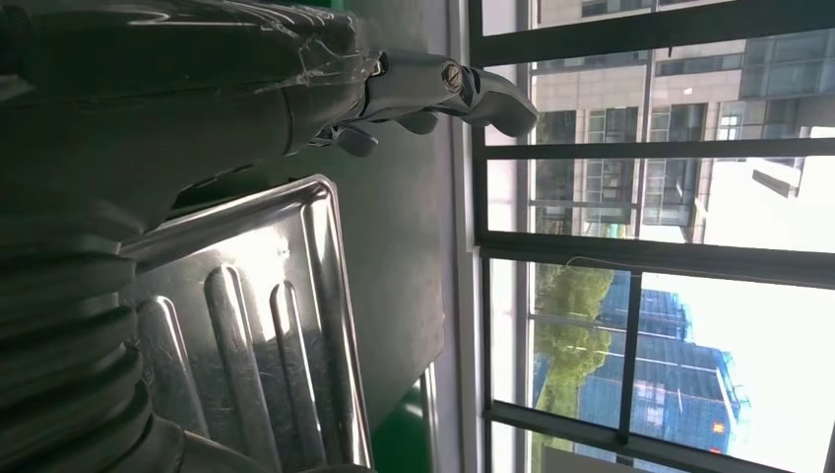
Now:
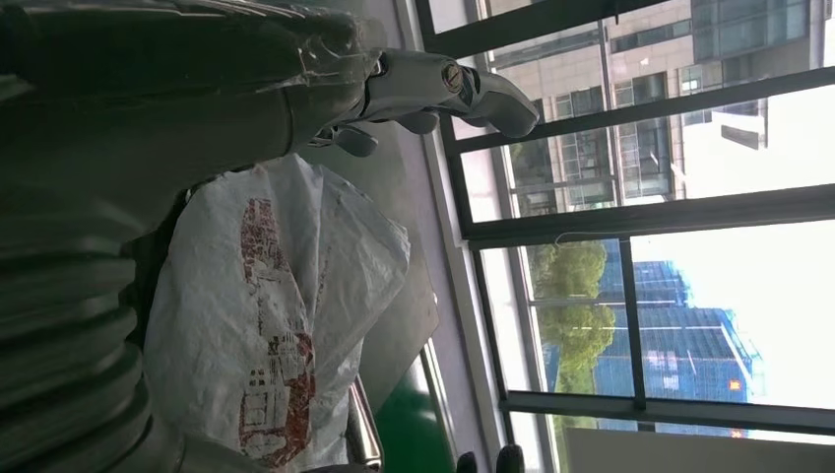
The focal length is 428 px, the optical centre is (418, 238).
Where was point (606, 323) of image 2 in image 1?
[600, 345]
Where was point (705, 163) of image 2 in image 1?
[730, 202]
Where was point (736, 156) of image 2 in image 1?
[763, 199]
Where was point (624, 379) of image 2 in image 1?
[609, 403]
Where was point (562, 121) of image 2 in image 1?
[592, 145]
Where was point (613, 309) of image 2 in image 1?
[611, 333]
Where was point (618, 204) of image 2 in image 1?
[635, 233]
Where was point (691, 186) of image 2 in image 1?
[710, 225]
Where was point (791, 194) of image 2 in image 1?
[812, 250]
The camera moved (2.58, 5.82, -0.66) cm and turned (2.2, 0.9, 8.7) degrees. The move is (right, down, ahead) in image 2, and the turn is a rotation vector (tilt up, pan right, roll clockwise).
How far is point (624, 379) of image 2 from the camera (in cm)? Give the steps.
Same point in image 1: (609, 403)
Lens distortion: small
Corrected for the turn = (609, 403) rotated by (-2.2, -0.9, -8.7) degrees = (628, 390)
Parallax in y = 390 - 379 = 11 px
Pixels from centre = 390 - 238 = 152 px
Depth = (focal length * move down - pixels from centre * move ahead) / parallax = (428 * 5.82 - 152 * (-0.66)) / 11 = (2490.96 - (-100.32)) / 11 = 2591.28 / 11 = 235.6 cm
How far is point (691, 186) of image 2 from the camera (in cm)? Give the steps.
Same point in image 1: (710, 225)
Lens distortion: small
Corrected for the turn = (710, 225) rotated by (-2.2, -0.9, -8.7) degrees = (696, 198)
Parallax in y = 198 - 186 = 12 px
Pixels from centre = 198 - 238 = -40 px
Depth = (focal length * move down - pixels from centre * move ahead) / parallax = (428 * 5.82 - (-40) * (-0.66)) / 12 = (2490.96 - 26.4) / 12 = 2464.56 / 12 = 205.4 cm
